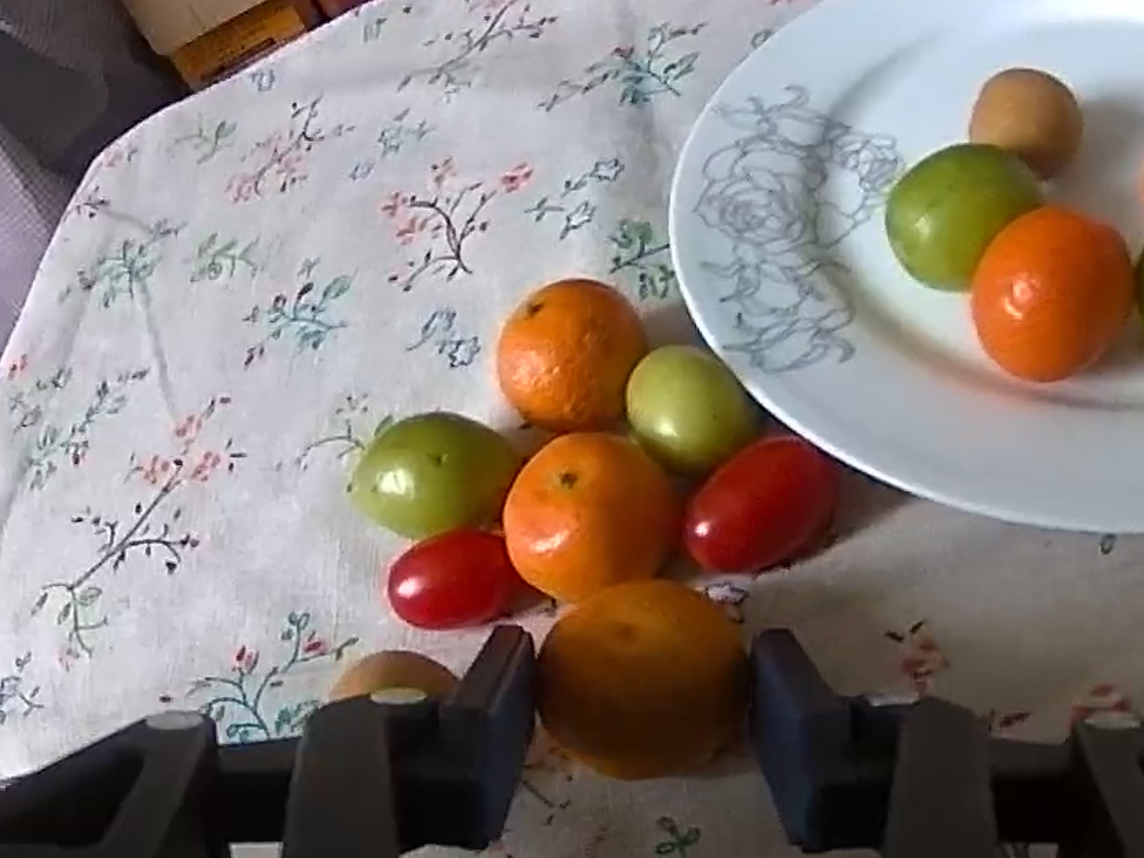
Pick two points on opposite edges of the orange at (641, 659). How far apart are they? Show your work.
Real size ~ 2.8 cm
Opposite edges: (632, 581), (655, 778)
Size in pixels = sqrt((655 - 632)**2 + (778 - 581)**2) = 198 px
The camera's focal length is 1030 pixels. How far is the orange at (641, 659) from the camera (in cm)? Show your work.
Depth = focal length * real size / size in pixels = 1030 * 2.8 / 198 = 14.6 cm
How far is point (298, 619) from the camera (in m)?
0.218
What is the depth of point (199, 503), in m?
0.253
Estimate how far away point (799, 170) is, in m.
0.241
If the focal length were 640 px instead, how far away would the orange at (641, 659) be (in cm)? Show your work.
Depth = focal length * real size / size in pixels = 640 * 2.8 / 198 = 9.1 cm
